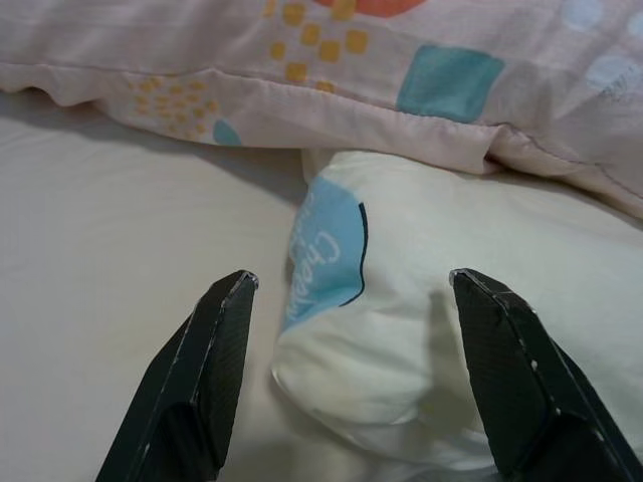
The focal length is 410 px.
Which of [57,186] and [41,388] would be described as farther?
[57,186]

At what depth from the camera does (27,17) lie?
237mm

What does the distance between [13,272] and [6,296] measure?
0.055ft

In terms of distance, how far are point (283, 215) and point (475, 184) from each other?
0.383ft

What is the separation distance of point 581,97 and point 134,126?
26.7 centimetres

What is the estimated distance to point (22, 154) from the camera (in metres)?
0.312

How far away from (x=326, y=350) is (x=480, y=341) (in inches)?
2.36

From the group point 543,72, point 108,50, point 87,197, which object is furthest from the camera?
point 87,197

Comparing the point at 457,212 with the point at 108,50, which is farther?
the point at 108,50

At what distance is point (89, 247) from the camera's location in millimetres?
252

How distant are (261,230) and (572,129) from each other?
0.165 metres

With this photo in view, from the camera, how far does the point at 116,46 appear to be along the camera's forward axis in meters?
0.226

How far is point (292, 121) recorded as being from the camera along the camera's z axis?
0.676 feet

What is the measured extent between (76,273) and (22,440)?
9.0cm

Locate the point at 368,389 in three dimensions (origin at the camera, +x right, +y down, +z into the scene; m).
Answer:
(0.014, 0.047, 0.129)

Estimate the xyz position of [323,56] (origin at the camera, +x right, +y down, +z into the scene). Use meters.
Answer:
(-0.001, -0.083, 0.183)

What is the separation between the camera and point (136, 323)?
0.723 feet

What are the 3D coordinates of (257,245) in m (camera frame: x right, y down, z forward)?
(-0.040, 0.003, 0.241)

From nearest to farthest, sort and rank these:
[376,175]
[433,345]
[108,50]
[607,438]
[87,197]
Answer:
[607,438] < [433,345] < [376,175] < [108,50] < [87,197]

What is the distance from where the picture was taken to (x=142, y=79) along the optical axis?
0.234 m

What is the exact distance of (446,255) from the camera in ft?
0.494

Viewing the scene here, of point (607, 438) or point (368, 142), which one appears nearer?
point (607, 438)

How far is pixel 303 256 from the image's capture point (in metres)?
0.177
